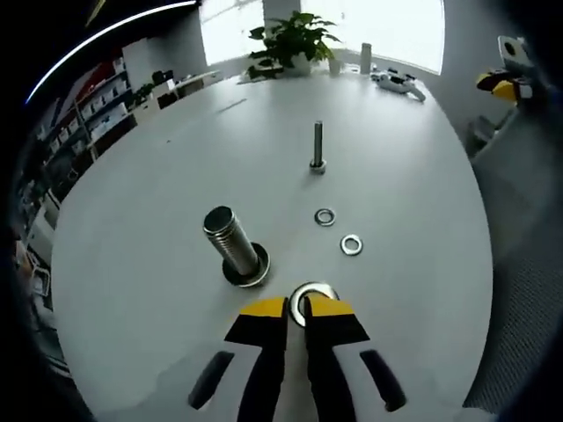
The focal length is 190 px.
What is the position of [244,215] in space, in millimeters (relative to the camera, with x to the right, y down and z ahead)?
(-47, 3, 178)

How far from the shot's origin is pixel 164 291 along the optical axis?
12.9 centimetres

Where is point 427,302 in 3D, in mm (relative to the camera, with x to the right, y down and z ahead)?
(110, 74, 108)

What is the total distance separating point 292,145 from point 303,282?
19.4 cm

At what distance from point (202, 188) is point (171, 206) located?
1.89 inches

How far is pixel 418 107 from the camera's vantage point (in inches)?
16.38

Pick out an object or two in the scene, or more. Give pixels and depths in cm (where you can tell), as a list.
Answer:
- washer (296, 300): 12.3 cm
- plant (290, 40)
- thin bolt (318, 147): 18.5 cm

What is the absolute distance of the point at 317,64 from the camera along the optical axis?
0.81 metres

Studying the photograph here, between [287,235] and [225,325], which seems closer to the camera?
[225,325]

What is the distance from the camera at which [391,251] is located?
0.14m

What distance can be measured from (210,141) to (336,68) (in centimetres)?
85.4

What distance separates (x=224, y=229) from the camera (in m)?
0.09

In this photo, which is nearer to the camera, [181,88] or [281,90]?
[281,90]

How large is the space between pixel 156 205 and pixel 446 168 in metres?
0.43

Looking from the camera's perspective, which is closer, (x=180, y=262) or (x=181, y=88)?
(x=180, y=262)

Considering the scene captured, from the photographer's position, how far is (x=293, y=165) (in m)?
0.22

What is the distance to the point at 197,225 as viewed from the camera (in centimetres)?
17.4

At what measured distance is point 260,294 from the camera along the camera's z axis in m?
0.13
